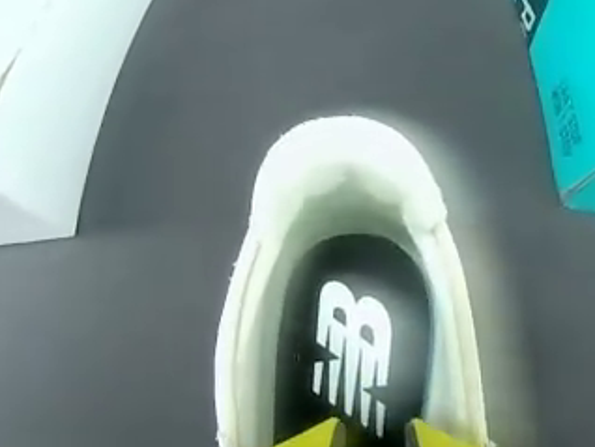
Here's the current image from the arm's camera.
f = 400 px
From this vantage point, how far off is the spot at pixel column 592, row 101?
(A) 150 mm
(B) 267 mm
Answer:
A
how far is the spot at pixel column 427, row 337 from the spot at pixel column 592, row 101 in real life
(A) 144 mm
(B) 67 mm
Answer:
A
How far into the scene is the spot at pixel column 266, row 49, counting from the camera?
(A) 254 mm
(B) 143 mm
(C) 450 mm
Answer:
A
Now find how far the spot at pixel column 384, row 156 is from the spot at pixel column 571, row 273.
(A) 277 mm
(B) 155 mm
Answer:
B
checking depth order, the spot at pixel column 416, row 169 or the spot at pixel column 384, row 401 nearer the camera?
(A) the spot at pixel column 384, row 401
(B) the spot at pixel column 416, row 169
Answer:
B
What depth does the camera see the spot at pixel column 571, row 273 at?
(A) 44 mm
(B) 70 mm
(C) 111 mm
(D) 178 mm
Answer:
D
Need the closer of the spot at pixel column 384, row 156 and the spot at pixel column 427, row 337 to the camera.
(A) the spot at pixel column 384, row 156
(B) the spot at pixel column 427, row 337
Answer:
A
